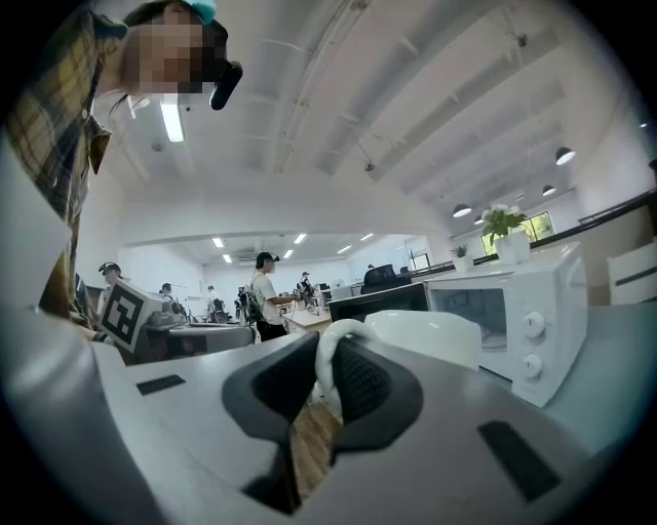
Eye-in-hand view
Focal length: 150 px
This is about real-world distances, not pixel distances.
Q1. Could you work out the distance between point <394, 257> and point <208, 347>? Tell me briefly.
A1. roughly 5.67 metres

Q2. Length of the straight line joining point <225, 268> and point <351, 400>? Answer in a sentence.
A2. They're about 6.59 metres apart.

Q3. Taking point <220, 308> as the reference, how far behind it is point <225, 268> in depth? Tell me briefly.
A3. About 1.81 metres further away.

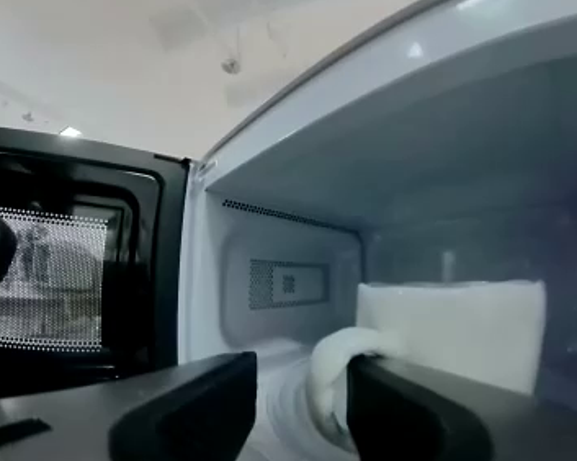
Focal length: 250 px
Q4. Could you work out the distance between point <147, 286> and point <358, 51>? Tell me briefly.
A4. roughly 0.21 metres

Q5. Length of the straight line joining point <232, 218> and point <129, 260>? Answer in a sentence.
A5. They're about 0.10 metres apart.

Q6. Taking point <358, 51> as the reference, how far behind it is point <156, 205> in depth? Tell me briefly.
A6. About 0.10 metres further away.

